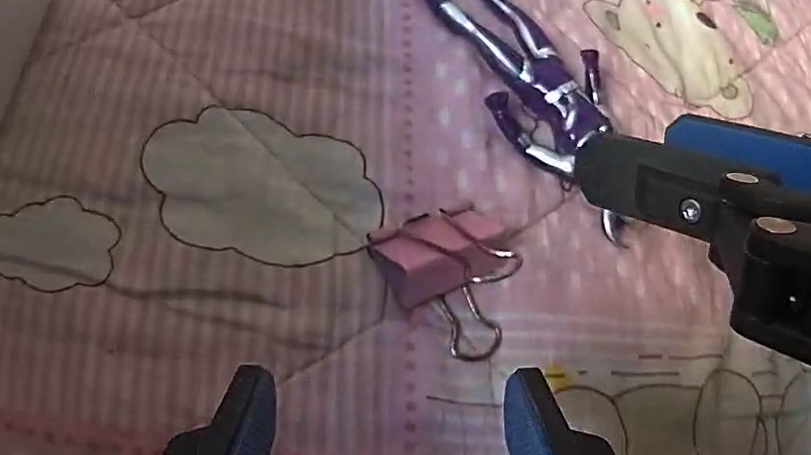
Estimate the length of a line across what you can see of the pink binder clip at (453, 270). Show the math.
Physical size ~ 4.2 cm
Edges: (423, 215), (496, 349)
Size in the image = sqrt((496 - 423)**2 + (349 - 215)**2) = 153 px
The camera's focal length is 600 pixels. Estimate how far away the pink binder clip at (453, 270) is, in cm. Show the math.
Distance = focal length * physical size / size in the image = 600 * 4.2 / 153 = 16.5 cm
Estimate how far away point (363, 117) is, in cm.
17.5
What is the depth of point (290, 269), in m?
0.15
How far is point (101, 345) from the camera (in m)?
0.13
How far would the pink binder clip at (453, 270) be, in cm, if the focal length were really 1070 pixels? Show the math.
Distance = focal length * physical size / size in the image = 1070 * 4.2 / 153 = 29.4 cm
